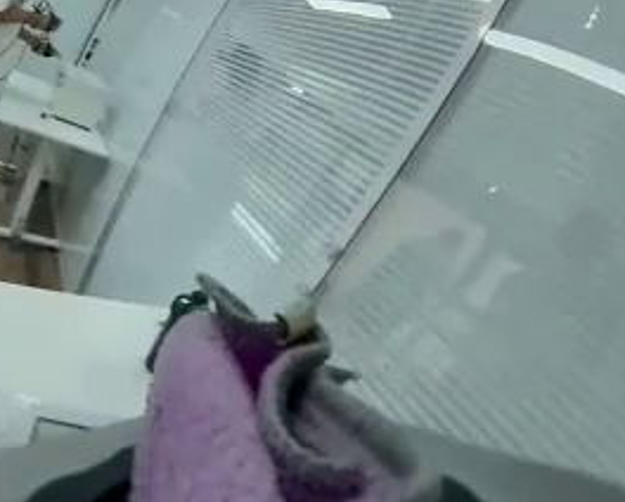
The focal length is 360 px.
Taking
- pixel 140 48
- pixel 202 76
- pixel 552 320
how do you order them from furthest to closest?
pixel 140 48, pixel 202 76, pixel 552 320

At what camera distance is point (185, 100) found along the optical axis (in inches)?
50.98

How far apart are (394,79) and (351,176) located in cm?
23.5

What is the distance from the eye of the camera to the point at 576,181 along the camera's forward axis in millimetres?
500

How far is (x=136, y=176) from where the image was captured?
1426 mm

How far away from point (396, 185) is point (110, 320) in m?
0.693

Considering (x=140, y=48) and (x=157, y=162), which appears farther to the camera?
(x=140, y=48)

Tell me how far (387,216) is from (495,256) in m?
0.215

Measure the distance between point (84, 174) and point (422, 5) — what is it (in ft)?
6.828

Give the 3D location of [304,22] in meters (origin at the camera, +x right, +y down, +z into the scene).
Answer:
(-0.009, -0.678, 0.952)

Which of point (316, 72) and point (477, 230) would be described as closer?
point (477, 230)

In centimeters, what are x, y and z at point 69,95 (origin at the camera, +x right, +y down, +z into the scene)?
(-132.7, -86.2, 159.9)

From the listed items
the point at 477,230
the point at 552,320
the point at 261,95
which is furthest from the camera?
the point at 261,95

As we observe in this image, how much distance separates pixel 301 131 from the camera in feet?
2.853

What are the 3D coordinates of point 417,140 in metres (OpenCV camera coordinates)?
(0.206, -0.209, 0.669)

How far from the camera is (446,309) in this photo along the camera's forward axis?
595 mm

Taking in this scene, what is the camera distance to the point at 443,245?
2.023ft

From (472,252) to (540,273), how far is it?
0.375 feet

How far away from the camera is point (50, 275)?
5.576 ft

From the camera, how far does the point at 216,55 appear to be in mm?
1225

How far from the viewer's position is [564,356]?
0.472 m

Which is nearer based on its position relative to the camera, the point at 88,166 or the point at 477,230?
the point at 477,230

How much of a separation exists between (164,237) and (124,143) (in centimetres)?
81.1
